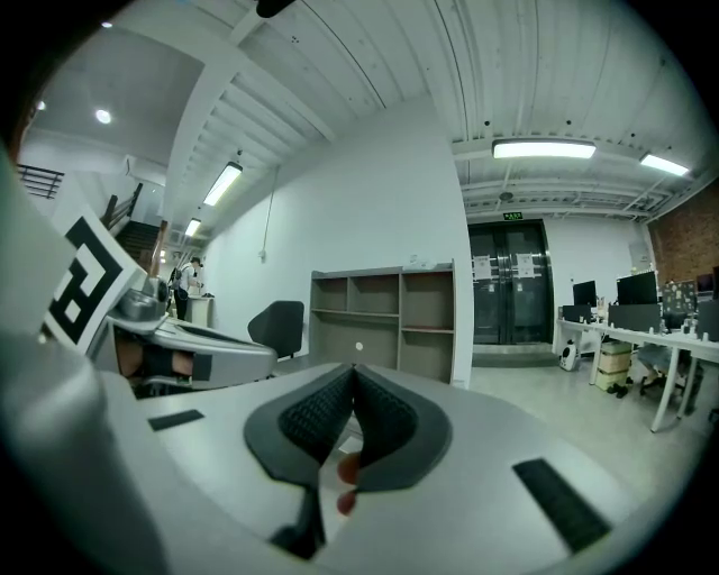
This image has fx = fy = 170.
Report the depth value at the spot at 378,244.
1042 mm
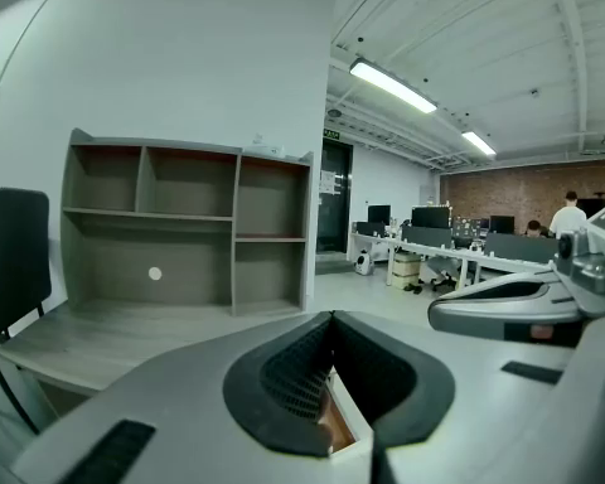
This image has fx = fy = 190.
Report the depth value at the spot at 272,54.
623 mm
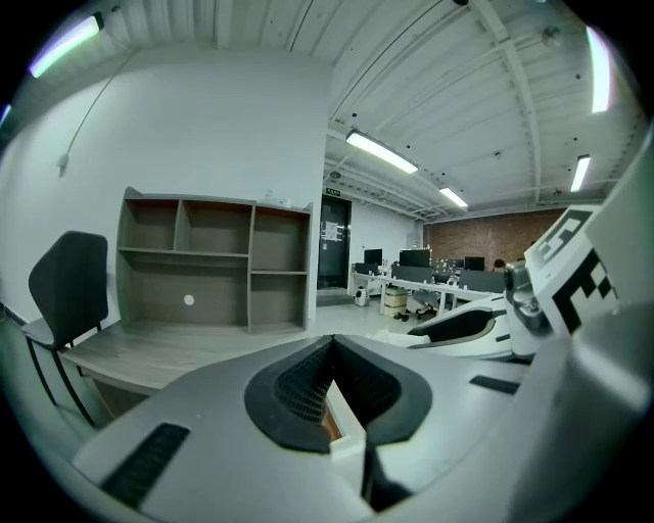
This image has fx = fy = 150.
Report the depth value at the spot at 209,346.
440 mm
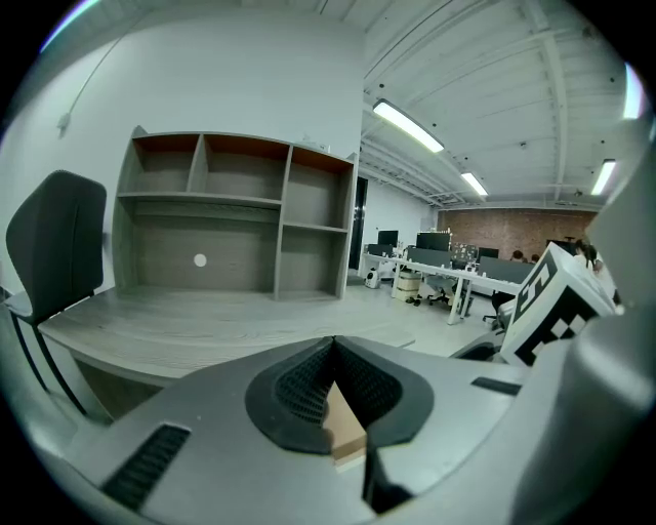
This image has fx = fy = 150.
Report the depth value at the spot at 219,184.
484 mm
